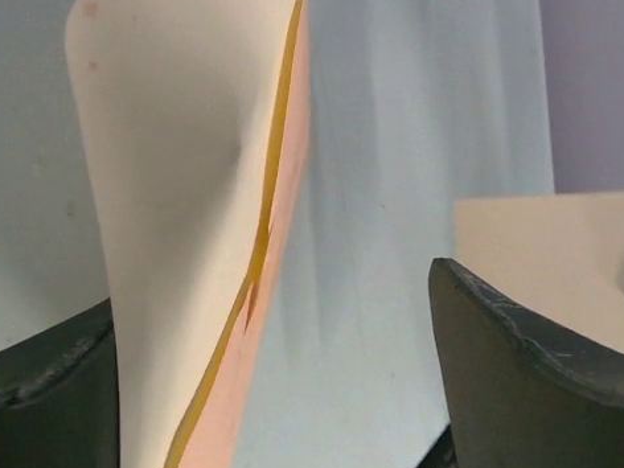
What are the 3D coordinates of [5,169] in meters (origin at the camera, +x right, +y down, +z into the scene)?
(-0.089, -0.019, 0.165)

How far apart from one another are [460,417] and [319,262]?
173 mm

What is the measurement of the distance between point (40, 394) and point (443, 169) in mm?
371

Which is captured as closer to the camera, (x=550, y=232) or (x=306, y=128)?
(x=550, y=232)

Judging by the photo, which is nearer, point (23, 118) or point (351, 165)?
point (23, 118)

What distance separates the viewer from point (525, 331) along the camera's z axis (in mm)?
97

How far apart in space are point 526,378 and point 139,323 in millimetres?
68

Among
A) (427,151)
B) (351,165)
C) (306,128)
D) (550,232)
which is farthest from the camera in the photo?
(427,151)

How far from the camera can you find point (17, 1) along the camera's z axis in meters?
0.17

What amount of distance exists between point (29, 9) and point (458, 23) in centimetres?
34.4

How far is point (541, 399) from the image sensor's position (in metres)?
0.08

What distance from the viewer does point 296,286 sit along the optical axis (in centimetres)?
27.6

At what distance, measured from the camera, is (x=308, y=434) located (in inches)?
11.21

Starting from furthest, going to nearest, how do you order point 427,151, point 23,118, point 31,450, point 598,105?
point 598,105 → point 427,151 → point 23,118 → point 31,450

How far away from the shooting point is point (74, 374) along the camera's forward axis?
3.17 inches

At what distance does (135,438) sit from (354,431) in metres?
0.23

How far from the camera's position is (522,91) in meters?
0.57

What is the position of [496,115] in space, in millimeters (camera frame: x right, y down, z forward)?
(165, -106, 503)

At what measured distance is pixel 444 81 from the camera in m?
0.41

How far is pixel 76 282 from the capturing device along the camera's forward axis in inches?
7.24

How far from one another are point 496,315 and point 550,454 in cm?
3.1

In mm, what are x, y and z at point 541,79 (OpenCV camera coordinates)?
(255, -171, 620)

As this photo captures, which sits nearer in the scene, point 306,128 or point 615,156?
point 306,128
